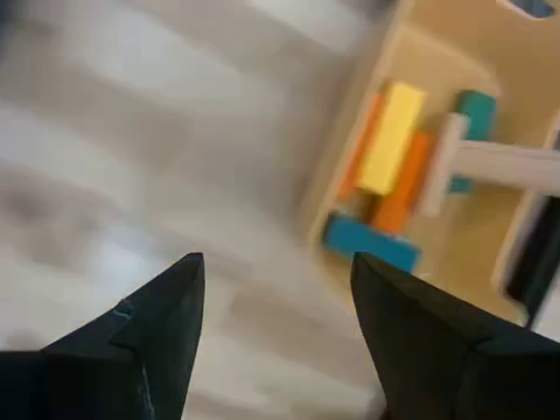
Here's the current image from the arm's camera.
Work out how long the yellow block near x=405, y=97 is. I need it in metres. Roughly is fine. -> About 0.07 metres.
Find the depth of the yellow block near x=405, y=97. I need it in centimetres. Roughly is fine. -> About 24 centimetres.
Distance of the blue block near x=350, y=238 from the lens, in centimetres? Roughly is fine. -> About 25 centimetres.
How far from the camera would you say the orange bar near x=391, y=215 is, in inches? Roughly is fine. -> About 10 inches.
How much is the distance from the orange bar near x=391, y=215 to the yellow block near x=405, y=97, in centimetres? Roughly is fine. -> About 8 centimetres.
